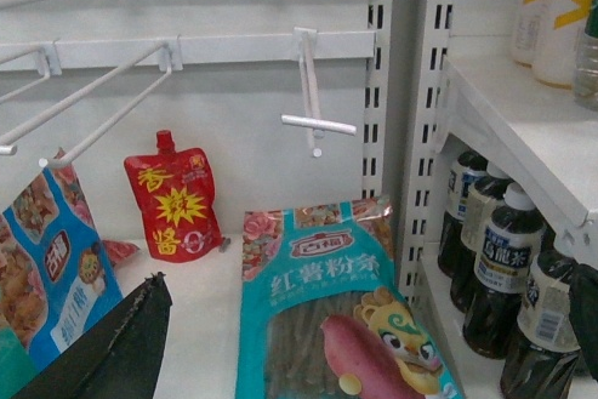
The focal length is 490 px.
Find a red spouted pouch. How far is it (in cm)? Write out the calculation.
Pixel: (172, 182)
Edge pixels: (138, 206), (214, 184)
Size in pixels = √((214 − 138)² + (206 − 184)²) = 79 px
Actual size ≈ 9.4 cm
Depth = focal length × actual size ÷ size in pixels = 490 × 9.4 ÷ 79 = 58.3 cm
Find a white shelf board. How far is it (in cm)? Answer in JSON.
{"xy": [550, 134], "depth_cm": 38.1}
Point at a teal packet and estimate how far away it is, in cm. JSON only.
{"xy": [345, 382], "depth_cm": 41.3}
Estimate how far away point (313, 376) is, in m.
0.427
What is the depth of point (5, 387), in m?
0.337
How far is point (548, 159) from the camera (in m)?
0.342
